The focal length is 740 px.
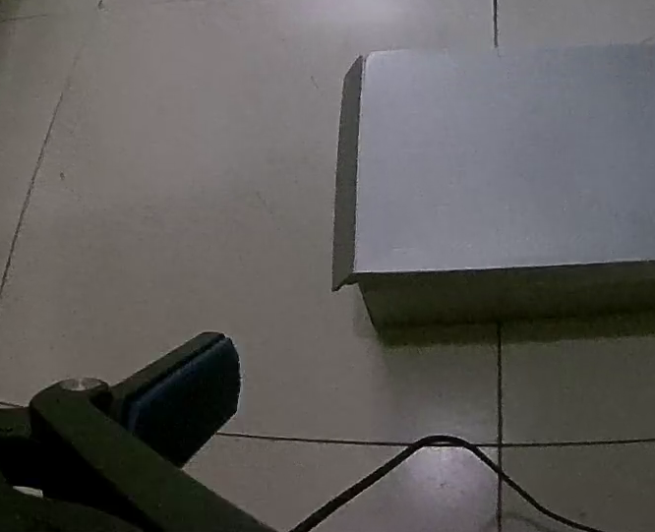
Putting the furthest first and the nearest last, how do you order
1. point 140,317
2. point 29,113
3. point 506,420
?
point 29,113 > point 140,317 > point 506,420

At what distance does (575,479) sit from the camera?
0.618 meters

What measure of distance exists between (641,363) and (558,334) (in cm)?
8.8

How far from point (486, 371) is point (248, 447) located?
245mm

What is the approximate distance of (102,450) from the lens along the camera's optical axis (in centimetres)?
8.9

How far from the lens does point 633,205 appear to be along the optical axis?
0.582 metres

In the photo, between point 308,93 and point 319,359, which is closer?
point 319,359

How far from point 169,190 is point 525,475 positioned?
1.648 ft

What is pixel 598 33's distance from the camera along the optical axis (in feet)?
2.669

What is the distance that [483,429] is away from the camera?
65.6 cm

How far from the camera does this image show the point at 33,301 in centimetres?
80.8

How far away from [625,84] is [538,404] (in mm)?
321

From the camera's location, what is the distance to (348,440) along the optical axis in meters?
0.677

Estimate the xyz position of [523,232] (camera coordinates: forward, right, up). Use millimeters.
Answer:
(592, 165, 27)

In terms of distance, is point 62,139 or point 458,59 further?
point 62,139

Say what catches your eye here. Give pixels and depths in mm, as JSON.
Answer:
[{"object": "flat white box", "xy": [541, 166], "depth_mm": 613}]

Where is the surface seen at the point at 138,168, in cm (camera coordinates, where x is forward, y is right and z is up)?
(85.5, -23.4, 11.2)

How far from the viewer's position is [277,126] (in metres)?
0.841
